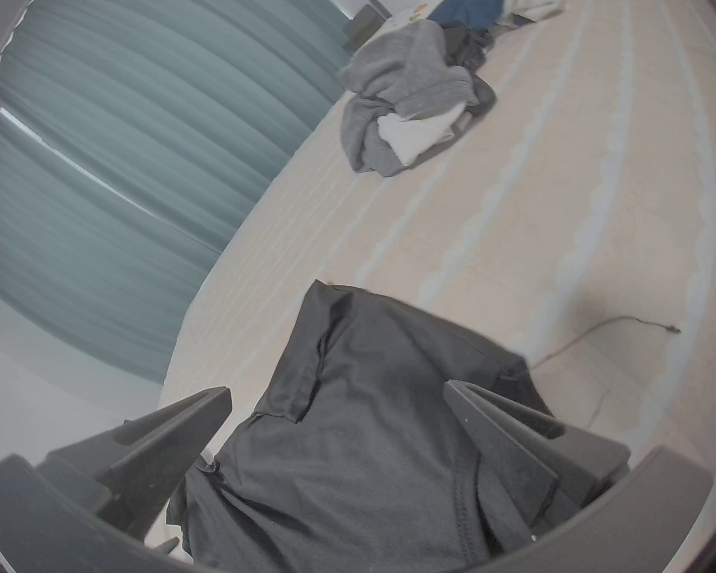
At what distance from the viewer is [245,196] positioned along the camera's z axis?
126.0 centimetres

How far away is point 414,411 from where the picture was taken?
0.440 feet

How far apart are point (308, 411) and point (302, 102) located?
1496 mm

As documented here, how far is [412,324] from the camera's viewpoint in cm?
15.8

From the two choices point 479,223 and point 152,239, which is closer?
point 479,223

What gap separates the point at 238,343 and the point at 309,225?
0.790ft

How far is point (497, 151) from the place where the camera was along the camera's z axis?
0.578 feet

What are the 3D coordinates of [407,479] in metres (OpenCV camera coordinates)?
(0.032, 0.113, 0.115)

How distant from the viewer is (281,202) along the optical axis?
625 mm

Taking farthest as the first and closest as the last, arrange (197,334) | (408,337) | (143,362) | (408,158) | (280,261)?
1. (143,362)
2. (197,334)
3. (280,261)
4. (408,158)
5. (408,337)

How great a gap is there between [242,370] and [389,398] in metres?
0.259

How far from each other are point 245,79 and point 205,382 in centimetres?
144.6

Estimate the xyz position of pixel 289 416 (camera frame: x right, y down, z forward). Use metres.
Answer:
(-0.059, 0.117, 0.189)

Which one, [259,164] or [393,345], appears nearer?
[393,345]

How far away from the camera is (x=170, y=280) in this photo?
1326 mm

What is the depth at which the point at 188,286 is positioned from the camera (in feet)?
4.616

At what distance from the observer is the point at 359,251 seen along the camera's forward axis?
0.251 m

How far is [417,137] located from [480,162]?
7.7 centimetres

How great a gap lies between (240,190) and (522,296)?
1.484 meters

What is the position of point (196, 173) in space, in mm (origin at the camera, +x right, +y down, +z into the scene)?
(-924, -654, 1064)

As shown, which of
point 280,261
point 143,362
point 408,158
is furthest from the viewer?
point 143,362

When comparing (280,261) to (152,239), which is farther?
(152,239)

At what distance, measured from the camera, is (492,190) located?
0.166 meters
